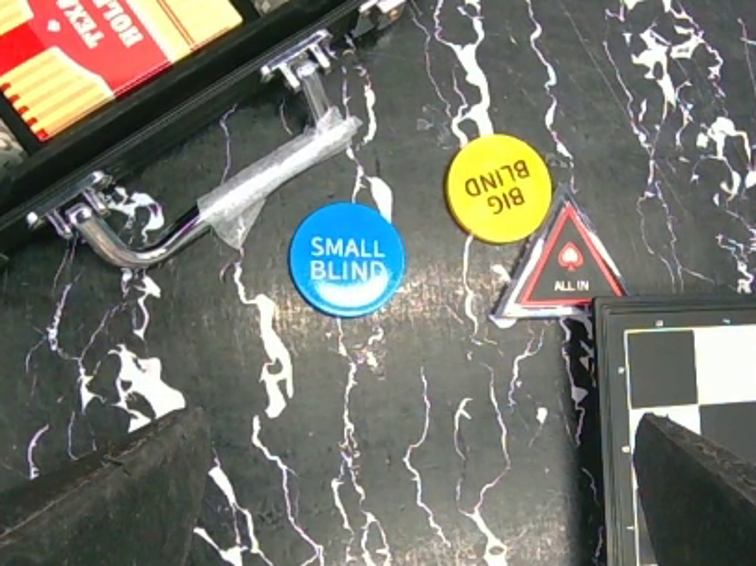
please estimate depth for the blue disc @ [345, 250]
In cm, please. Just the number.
31.9

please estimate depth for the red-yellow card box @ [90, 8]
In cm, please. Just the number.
27.5

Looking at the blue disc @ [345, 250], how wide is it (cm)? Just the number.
5.0

